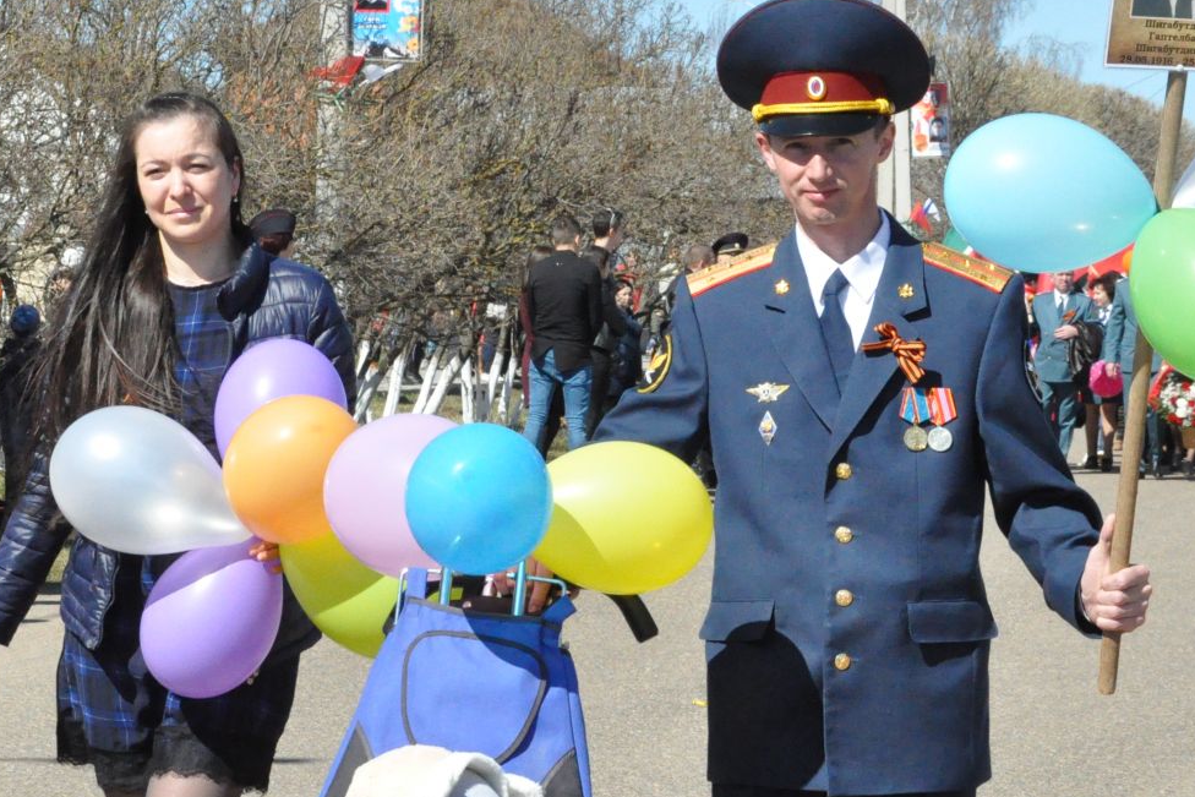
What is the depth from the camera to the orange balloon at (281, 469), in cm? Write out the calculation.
Opposite edges: (289, 395), (288, 543)
Physical span across the view ≈ 25.0 cm
Span in the image = √((289 - 288)² + (543 - 395)²) = 148 px
Focal length ≈ 2360 px
Depth = focal length × physical span / span in the image = 2360 × 25.0 / 148 = 398.6 cm
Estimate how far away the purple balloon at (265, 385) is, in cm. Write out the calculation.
Opposite edges: (213, 427), (340, 375)
Physical span across the view ≈ 24.5 cm
Span in the image = √((340 - 213)² + (427 - 375)²) = 137 px
Depth = focal length × physical span / span in the image = 2360 × 24.5 / 137 = 422.0 cm
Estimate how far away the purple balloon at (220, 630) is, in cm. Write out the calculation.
Opposite edges: (214, 546), (213, 697)
Physical span across the view ≈ 26.5 cm
Span in the image = √((214 - 213)² + (697 - 546)²) = 151 px
Depth = focal length × physical span / span in the image = 2360 × 26.5 / 151 = 414.2 cm
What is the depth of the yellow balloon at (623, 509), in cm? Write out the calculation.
Opposite edges: (540, 541), (711, 541)
Physical span across the view ≈ 27.6 cm
Span in the image = 711 - 540 = 171 px
Depth = focal length × physical span / span in the image = 2360 × 27.6 / 171 = 380.9 cm
